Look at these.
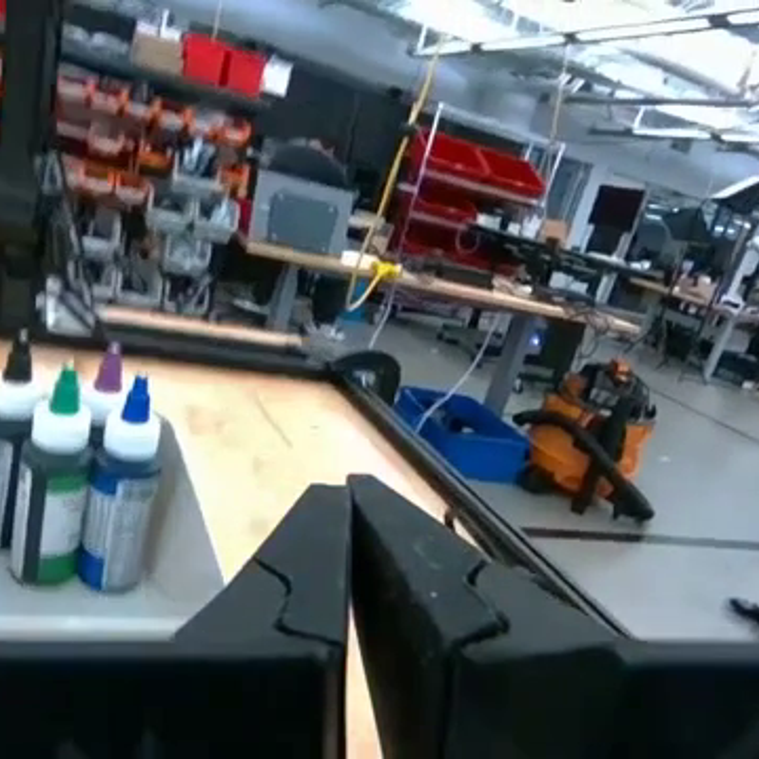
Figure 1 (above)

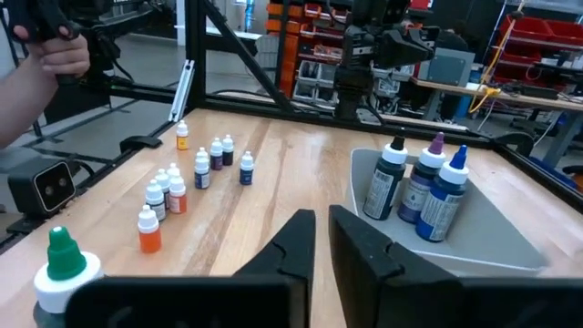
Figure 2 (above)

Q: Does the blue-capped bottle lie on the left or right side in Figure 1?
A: left
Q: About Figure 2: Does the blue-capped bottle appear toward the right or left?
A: right
